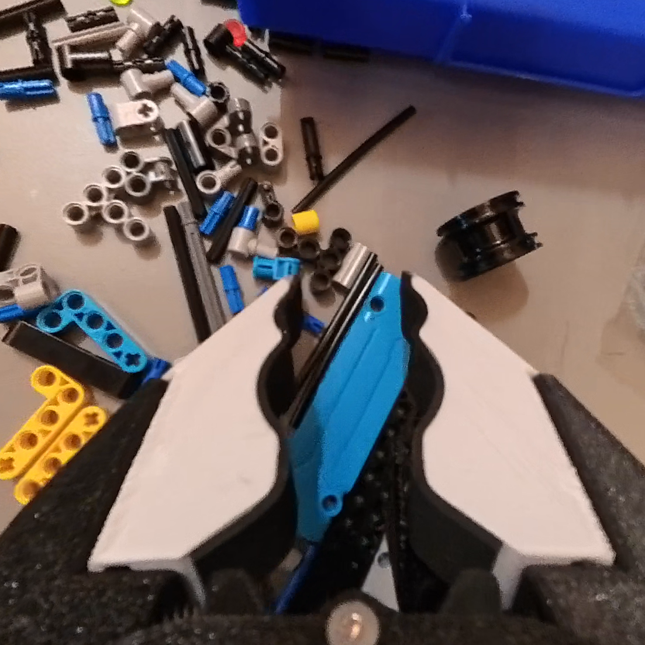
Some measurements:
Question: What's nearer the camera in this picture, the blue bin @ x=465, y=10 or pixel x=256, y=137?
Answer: The blue bin @ x=465, y=10.

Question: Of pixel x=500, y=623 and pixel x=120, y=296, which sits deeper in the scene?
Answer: Pixel x=120, y=296.

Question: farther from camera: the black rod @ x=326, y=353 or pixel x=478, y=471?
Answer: The black rod @ x=326, y=353.

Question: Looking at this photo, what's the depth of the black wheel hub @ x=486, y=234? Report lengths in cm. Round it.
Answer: 15 centimetres.

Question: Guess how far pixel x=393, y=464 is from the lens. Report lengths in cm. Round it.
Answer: 15 centimetres.

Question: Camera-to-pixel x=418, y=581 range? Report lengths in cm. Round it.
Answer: 15 centimetres.

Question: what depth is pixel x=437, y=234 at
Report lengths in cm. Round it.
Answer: 16 centimetres.

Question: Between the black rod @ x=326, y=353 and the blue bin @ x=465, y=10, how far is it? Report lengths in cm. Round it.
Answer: 11 centimetres.

